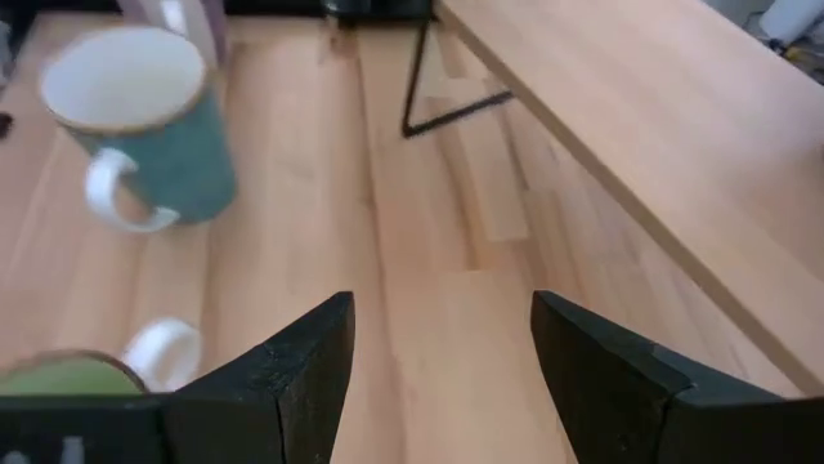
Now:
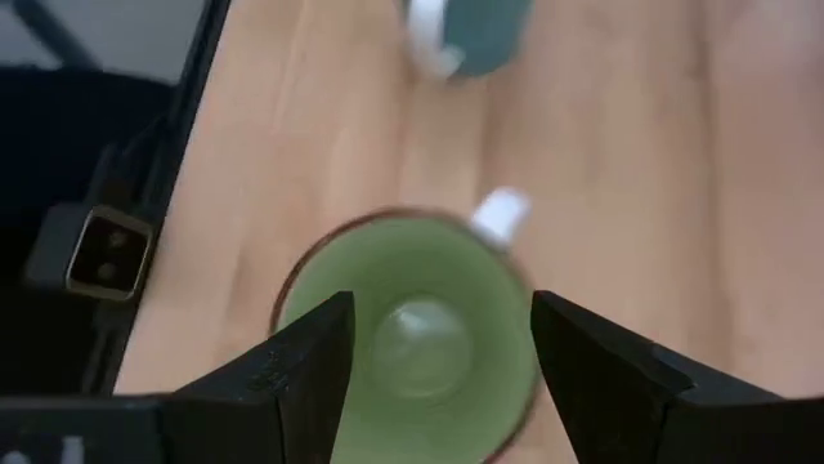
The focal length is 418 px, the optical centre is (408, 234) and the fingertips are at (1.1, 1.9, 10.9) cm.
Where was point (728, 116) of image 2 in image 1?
[388, 228]
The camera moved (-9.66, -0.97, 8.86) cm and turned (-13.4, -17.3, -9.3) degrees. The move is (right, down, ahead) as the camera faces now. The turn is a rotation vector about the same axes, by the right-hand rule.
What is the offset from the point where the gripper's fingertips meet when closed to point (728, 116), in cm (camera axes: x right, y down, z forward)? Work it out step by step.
In image 1: (388, 228)
Lens distortion: small
With the camera's turn undone = (388, 228) rotated by (13.4, 17.3, 9.3) degrees = (528, 133)
Parallax in x = 528 - 728 = -200 px
Pixels from centre = 528 - 408 = 120 px
Depth = (focal length × move right - pixels from centre × move ahead) / parallax = (418 × (-9.66) - 120 × 8.86) / (-200) = (-4037.88 - 1063.2) / (-200) = -5101.08 / (-200) = 25.5 cm
Right of the camera ≈ 19.8 cm
Down from the camera ≈ -7.3 cm
From the fingertips = (right, down, depth) - fingertips = (19.8, -7.3, 25.5) - (1.1, 1.9, 10.9) = (18.7, -9.2, 14.6) cm
Is that point where the fingertips would close? no
